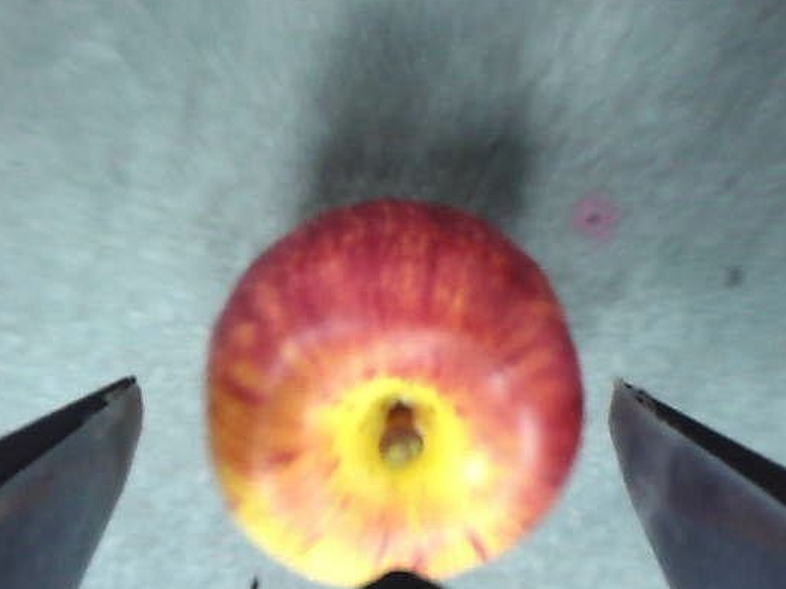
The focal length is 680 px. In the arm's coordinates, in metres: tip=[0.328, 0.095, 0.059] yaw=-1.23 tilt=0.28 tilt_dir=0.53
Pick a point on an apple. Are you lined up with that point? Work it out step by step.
Apple: pixel (395, 388)
Spot straight below the gripper: (390, 396)
Gap right in the image: about 0.001 m
Gap up in the image: about 0.007 m
Image right, in the arm's axes = (cos(yaw), sin(yaw)) = (cos(-1.23), sin(-1.23)) = (0.334, -0.942)
Image up, in the arm's axes = (-sin(yaw), cos(yaw)) = (0.942, 0.334)
Move = gap right * image right + gap up * image up = 0.001 * (0.334, -0.942) + 0.007 * (0.942, 0.334) = (0.007, 0.001) m
Goal = tip + move = (0.328, 0.095) + (0.007, 0.001) = (0.335, 0.096) m
Length of the move = sqrt(0.007^2 + 0.001^2) = 0.007 m
Lined up (within 0.02 m)? 0.007 < 0.02, so yes
